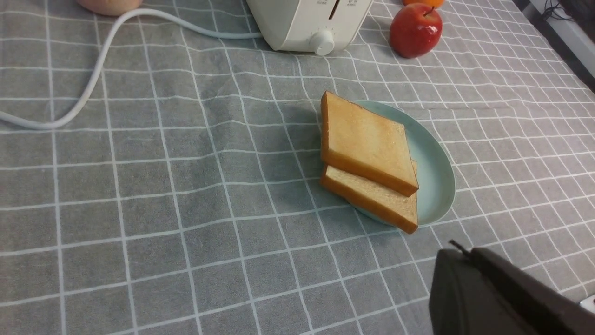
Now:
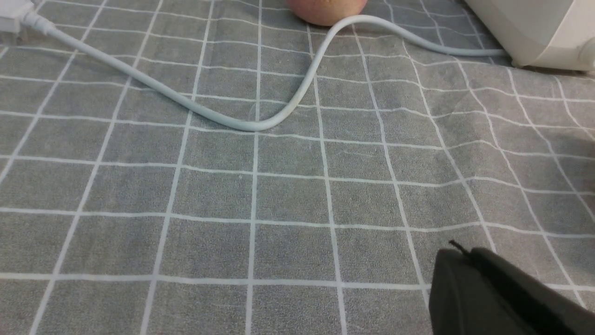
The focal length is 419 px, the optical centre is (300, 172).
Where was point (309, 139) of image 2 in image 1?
[99, 130]
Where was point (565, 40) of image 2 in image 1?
[297, 34]
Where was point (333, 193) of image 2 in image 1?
[119, 174]
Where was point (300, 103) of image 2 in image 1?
[90, 97]
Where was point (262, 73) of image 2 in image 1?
[53, 70]
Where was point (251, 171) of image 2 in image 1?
[51, 164]
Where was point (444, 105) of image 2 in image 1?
[211, 89]
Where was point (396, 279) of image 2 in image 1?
[164, 228]
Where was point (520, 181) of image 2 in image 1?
[257, 147]
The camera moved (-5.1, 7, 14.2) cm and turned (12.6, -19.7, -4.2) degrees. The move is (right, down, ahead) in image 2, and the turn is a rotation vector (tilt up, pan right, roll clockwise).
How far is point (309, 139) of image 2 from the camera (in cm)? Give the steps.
Match in image 1: (99, 130)
Lens distortion: small
Corrected for the turn = (99, 130) rotated by (-12.6, 19.7, 4.2) degrees = (257, 215)
Shift in y = 215 - 139 = 76 px
Pixels from centre = 215 - 172 = 43 px
Depth = (focal length * move down - pixels from centre * move ahead) / shift = (419 * 7 - 43 * 14.2) / 76 = (2933 - 610.6) / 76 = 2322.4 / 76 = 30.6 cm
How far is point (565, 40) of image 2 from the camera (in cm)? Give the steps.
Match in image 1: (297, 34)
Lens distortion: small
Corrected for the turn = (297, 34) rotated by (-12.6, 19.7, 4.2) degrees = (451, 132)
Shift in x = 451 - 565 = -114 px
Pixels from centre = 451 - 300 = 151 px
Depth = (focal length * move right - pixels from centre * move ahead) / shift = (419 * (-5.1) - 151 * 14.2) / (-114) = (-2136.9 - 2144.2) / (-114) = -4281.1 / (-114) = 37.6 cm
